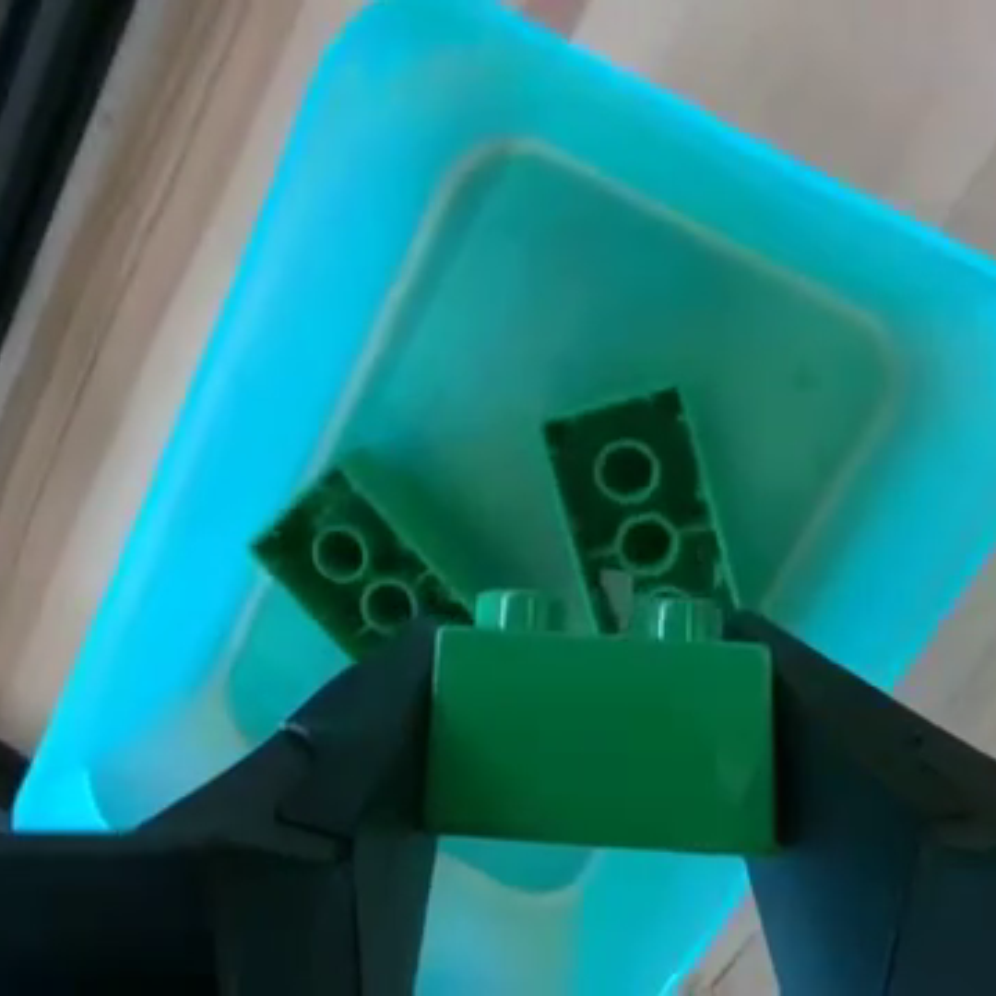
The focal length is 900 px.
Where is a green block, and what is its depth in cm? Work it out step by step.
Position in the image: (596, 731)
Endpoints: (432, 712), (769, 730)
Size in the image = √((769 - 432)² + (730 - 712)²) = 337 px
Actual size ≈ 3.1 cm
Depth = focal length × actual size / size in the image = 900 × 3.1 / 337 = 8.3 cm
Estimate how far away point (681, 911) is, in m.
0.21
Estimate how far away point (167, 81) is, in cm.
21.2
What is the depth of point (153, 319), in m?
0.22
